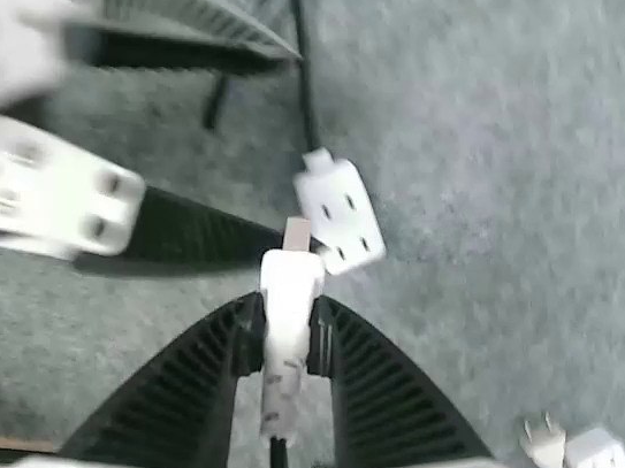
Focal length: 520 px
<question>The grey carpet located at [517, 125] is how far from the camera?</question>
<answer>About 10.1in from the camera.</answer>
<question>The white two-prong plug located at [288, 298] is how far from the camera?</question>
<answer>About 4.9in from the camera.</answer>
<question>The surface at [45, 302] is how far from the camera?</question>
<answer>About 9.8in from the camera.</answer>
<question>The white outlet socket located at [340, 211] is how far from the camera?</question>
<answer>About 9.3in from the camera.</answer>
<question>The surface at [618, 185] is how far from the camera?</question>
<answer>About 10.6in from the camera.</answer>
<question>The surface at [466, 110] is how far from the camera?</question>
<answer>About 9.9in from the camera.</answer>
